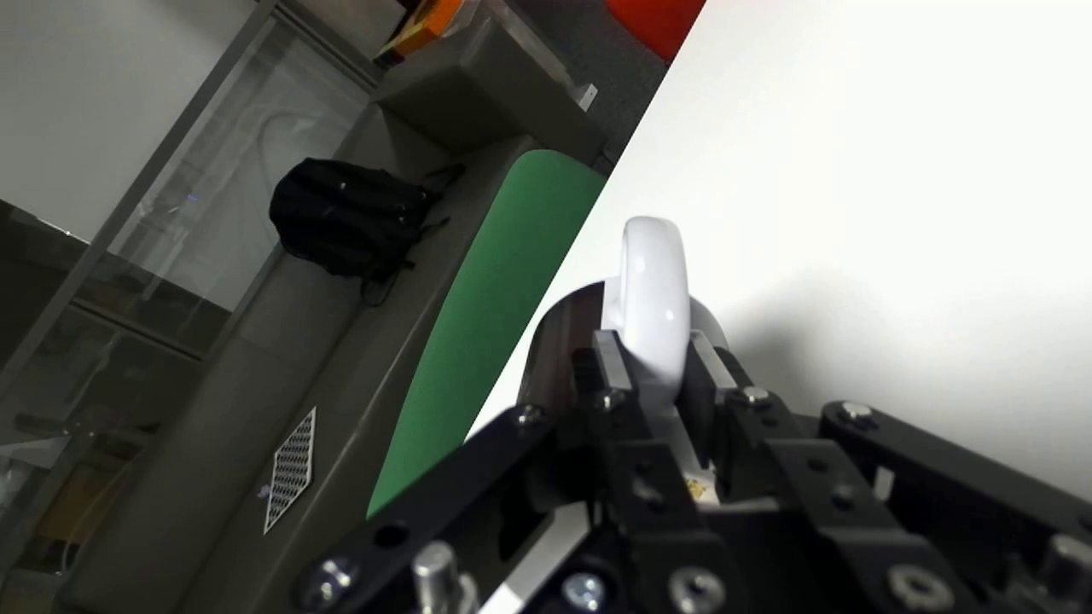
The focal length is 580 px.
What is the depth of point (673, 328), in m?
0.16
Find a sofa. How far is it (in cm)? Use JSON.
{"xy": [281, 358], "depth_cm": 180.8}
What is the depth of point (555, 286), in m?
0.54
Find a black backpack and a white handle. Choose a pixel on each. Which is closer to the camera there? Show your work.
Black backpack: at (354, 217), depth: about 174.9 cm
White handle: at (656, 291), depth: about 16.0 cm
Comparison: 16.0 < 174.9
Answer: white handle
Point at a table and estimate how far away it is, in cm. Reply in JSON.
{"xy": [896, 128], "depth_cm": 36.1}
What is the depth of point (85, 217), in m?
2.07
